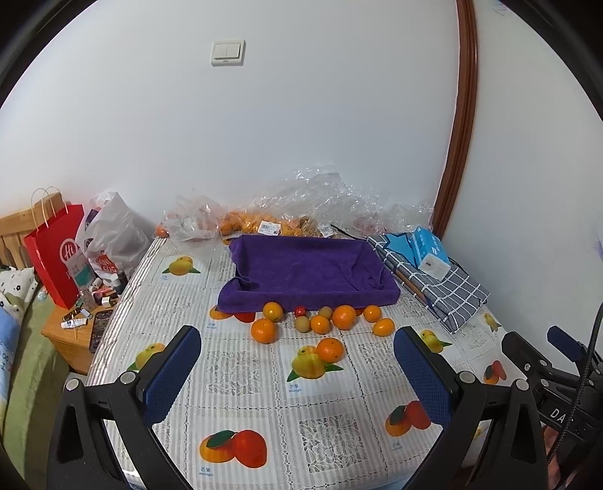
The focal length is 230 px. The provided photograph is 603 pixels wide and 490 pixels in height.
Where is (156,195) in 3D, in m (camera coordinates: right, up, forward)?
(-0.439, 0.206, 0.607)

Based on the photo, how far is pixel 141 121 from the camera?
18.33 inches

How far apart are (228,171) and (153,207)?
27.5cm

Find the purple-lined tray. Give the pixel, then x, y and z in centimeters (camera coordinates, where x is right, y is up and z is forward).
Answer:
(301, 272), at (0.9, -2.4, 51.0)

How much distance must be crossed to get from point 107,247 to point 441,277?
3.006ft

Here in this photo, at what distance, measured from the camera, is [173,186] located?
0.603 m

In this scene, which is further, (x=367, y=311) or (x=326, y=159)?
(x=326, y=159)

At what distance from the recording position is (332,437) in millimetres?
230

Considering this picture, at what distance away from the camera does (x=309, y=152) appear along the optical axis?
24.51 inches

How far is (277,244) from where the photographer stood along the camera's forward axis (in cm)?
56.1

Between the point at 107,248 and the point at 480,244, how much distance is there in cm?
116.1

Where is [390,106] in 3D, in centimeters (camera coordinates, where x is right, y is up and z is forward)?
(29.1, 48.3, 56.2)

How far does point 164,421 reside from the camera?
208 mm

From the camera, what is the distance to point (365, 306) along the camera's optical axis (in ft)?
1.434

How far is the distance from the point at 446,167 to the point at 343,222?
487 mm

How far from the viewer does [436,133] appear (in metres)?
0.619

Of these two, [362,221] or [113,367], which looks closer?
[113,367]

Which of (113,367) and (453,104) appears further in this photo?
(453,104)

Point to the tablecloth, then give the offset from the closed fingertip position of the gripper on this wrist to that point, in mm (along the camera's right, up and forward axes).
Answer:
[241,380], offset (-77, -132, 156)
